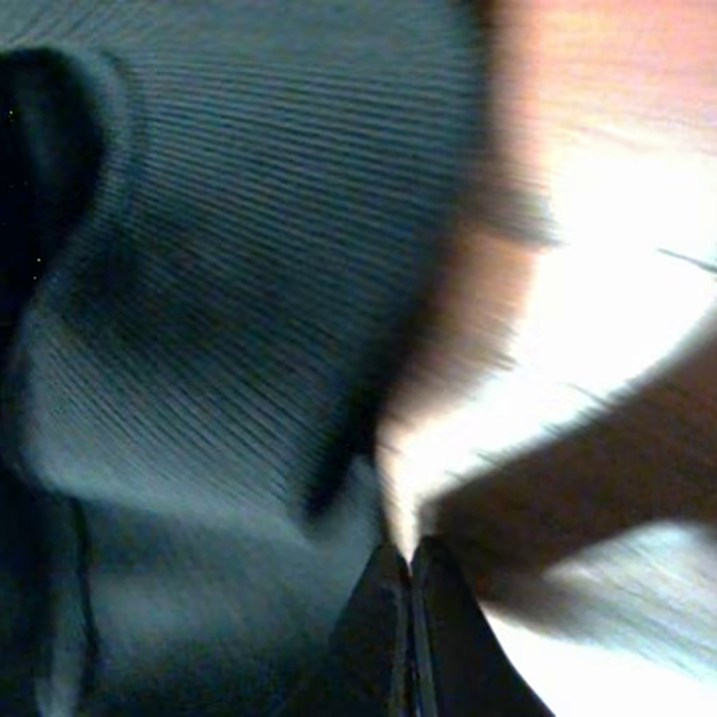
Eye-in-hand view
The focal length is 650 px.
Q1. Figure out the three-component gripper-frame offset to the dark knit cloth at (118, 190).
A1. Shift 4.5 centimetres to the left, 5.3 centimetres up and 3.1 centimetres forward.

